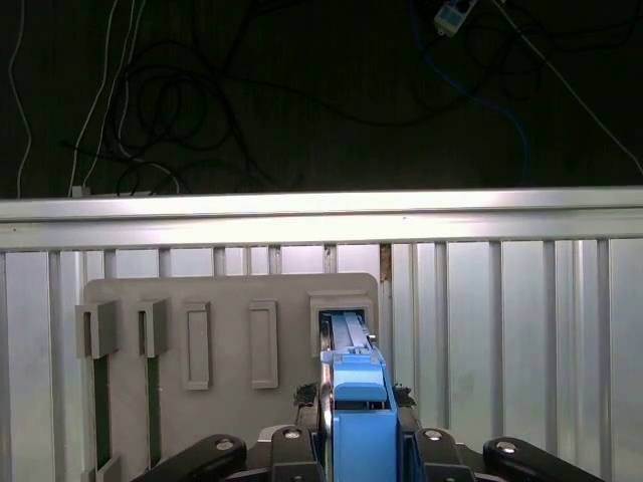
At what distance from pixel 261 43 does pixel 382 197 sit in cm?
98.4

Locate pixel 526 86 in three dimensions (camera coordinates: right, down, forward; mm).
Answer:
(577, -447, 1105)

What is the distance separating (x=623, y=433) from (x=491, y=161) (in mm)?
937

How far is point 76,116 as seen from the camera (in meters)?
1.11

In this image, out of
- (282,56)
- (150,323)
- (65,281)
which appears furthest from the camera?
(282,56)

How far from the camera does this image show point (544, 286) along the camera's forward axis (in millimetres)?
288

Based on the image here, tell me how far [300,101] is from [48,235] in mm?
913

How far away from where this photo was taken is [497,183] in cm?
111.1

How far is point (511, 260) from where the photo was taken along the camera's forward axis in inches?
11.33

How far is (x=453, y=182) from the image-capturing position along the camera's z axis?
1109mm

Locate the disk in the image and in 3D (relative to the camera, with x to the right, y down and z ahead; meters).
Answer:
(360,417), at (0.012, 0.055, 0.127)

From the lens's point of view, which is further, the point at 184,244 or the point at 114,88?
the point at 114,88

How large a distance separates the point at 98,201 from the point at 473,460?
0.927ft

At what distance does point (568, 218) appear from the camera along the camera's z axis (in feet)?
0.94

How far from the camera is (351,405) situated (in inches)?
5.21

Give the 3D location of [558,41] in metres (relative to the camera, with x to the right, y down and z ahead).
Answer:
(0.664, -0.573, 1.102)

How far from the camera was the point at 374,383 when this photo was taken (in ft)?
0.44

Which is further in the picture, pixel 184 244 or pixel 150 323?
pixel 184 244
